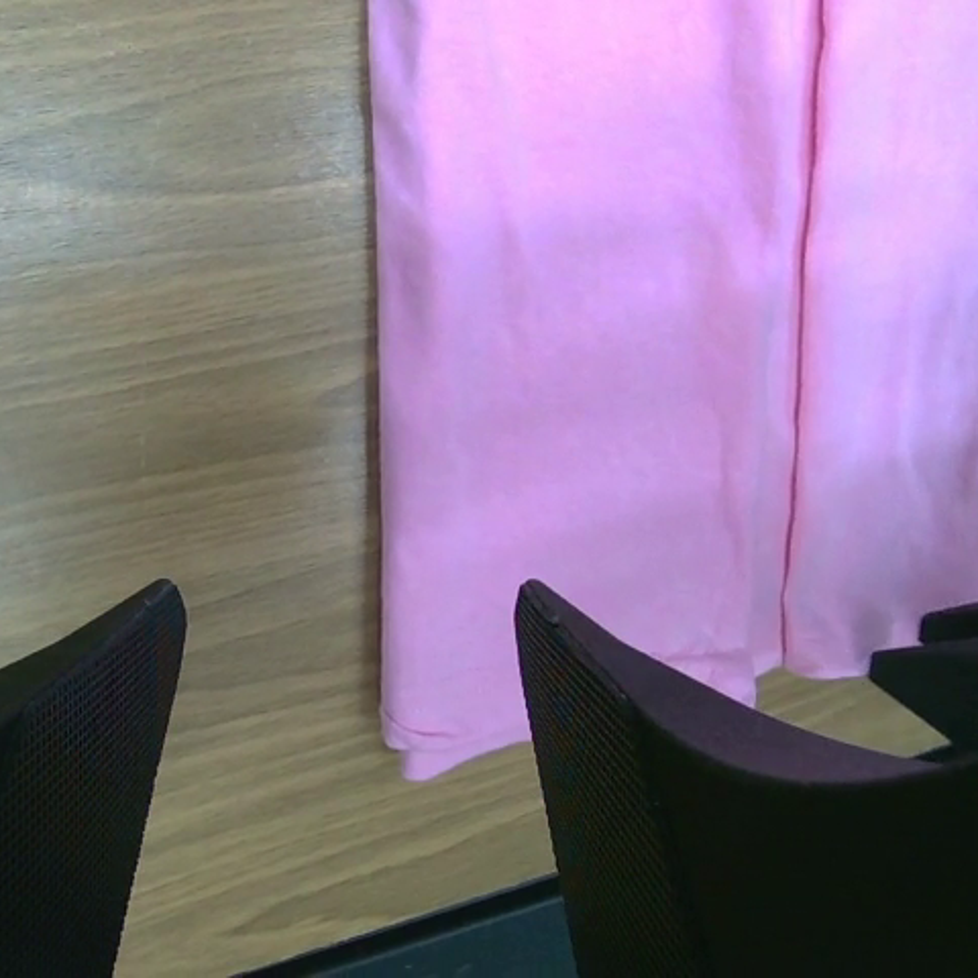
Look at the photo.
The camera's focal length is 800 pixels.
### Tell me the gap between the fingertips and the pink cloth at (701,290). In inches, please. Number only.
6.0

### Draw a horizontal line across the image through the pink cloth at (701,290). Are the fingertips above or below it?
below

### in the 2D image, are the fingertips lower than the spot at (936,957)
no

